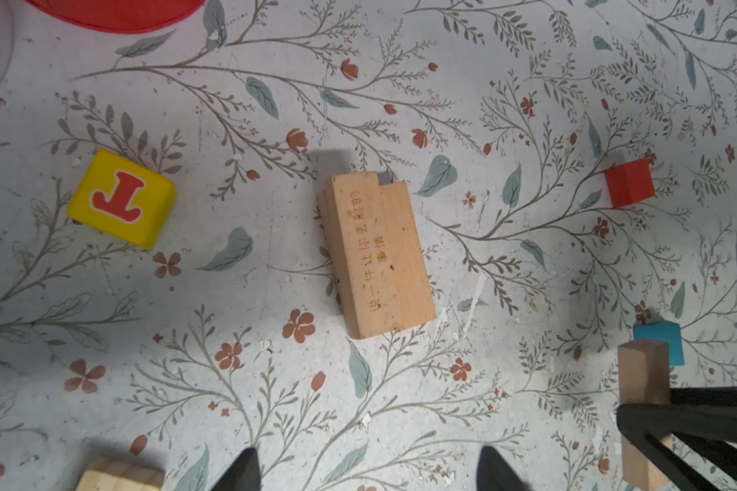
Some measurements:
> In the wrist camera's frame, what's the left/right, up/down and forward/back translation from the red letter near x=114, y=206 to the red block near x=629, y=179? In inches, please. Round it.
Right: 12 inches, up: 2 inches, forward: 5 inches.
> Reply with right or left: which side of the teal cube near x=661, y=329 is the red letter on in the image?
Left.
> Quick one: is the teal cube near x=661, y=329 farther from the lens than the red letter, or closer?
Farther.
